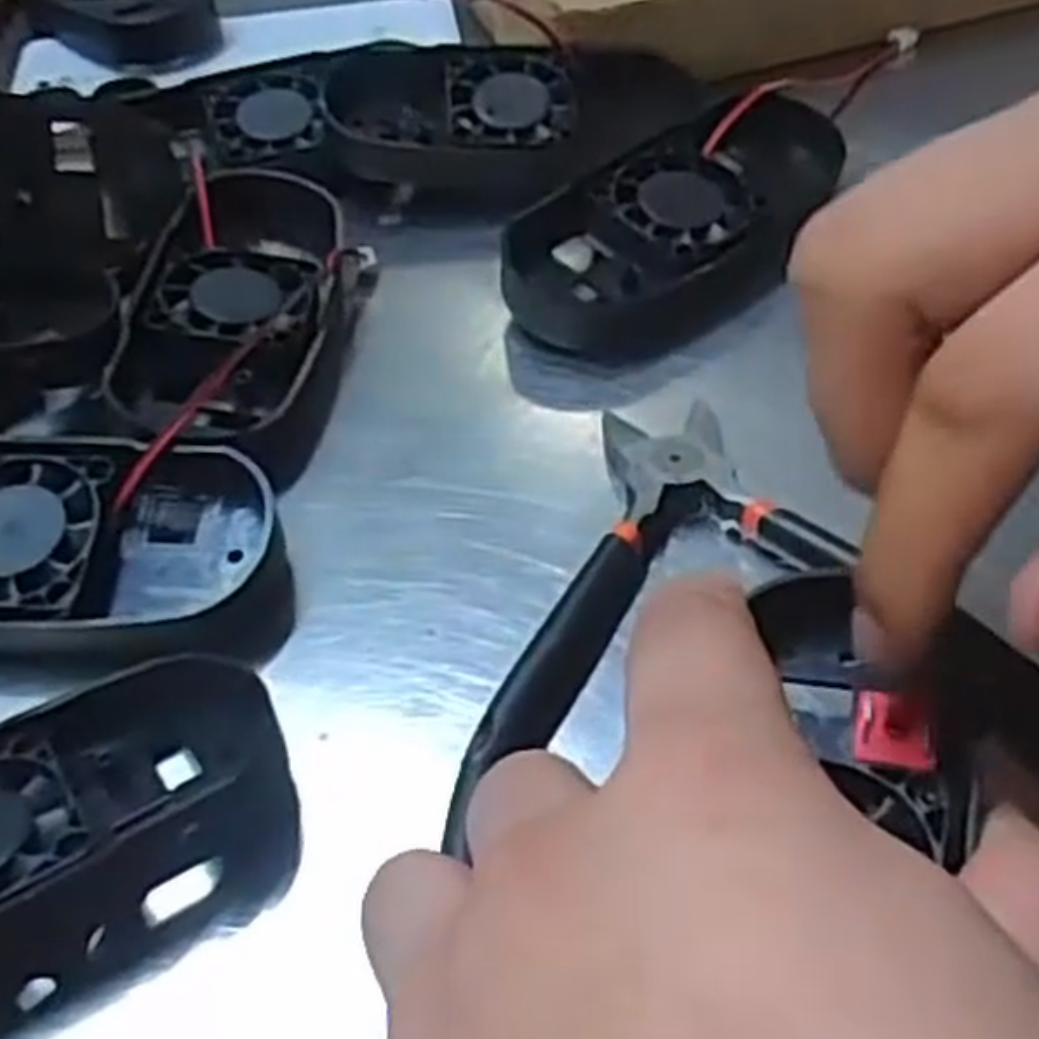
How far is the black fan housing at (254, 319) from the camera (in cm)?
33.9
